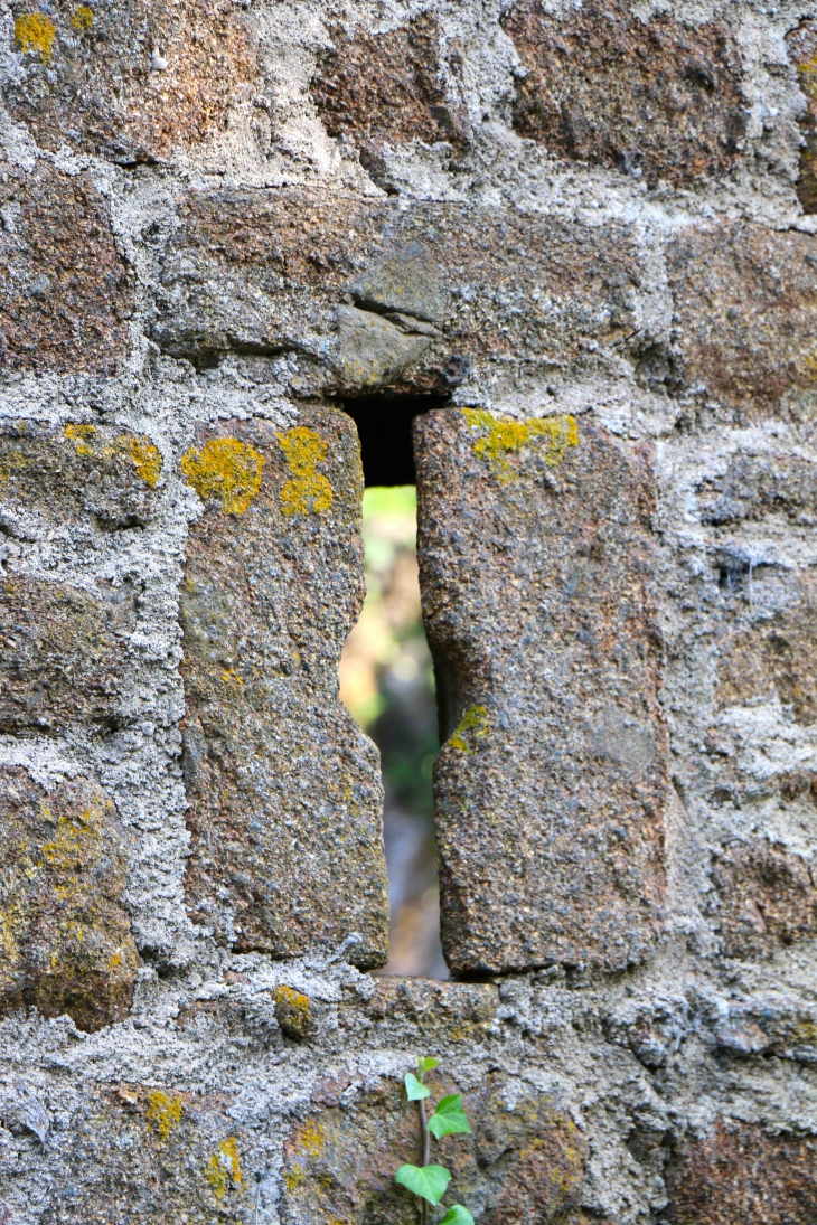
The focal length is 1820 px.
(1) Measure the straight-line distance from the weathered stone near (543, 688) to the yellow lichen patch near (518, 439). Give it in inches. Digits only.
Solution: 6.6
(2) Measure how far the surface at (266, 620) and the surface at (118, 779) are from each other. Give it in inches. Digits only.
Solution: 5.4
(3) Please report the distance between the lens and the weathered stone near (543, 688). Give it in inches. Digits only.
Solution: 47.0
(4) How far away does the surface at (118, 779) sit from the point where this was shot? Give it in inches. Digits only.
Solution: 44.4
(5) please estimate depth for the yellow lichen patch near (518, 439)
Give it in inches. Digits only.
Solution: 47.8
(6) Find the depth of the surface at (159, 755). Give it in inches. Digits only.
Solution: 44.7
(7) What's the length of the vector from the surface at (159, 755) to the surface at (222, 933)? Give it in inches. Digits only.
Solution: 4.6
